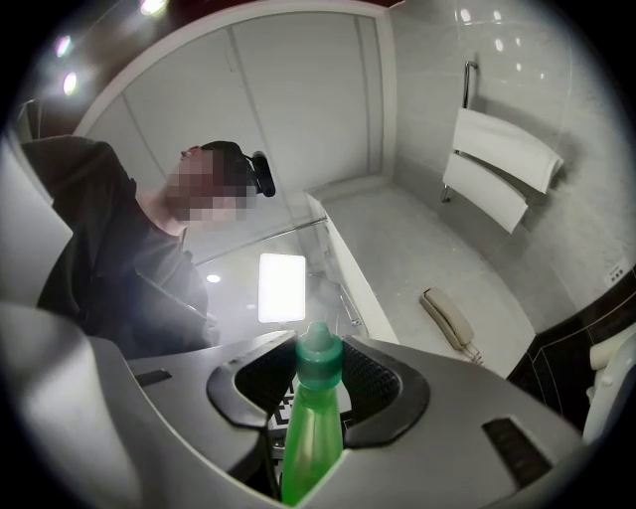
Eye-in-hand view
Not the pixel distance, the real one: how far is the teal cap at (x=319, y=359) from point (x=414, y=308)? Use cm. Answer: 49.8 centimeters.
What's the range from the camera to point (x=244, y=325)? Use cm. Answer: 115.8 centimeters.
how far away is point (x=327, y=370) from the camera in this shot
Use cm. Answer: 8.5 centimeters.
Any idea how far point (x=357, y=366) is from point (x=324, y=256)? Use cm. Answer: 125.4 centimeters.
What depth would a depth sensor at the camera report for point (x=368, y=217)? Use cm. Answer: 78.1 centimeters.
Find the distance between point (x=320, y=216) and the camera. Use cm. Answer: 98.7 centimeters.
What distance separates the teal cap at (x=319, y=359) from the camera? Use cm. Answer: 8.4 centimeters.
how far point (x=320, y=216) from point (x=327, y=370)
Use cm. Answer: 96.5 centimeters.
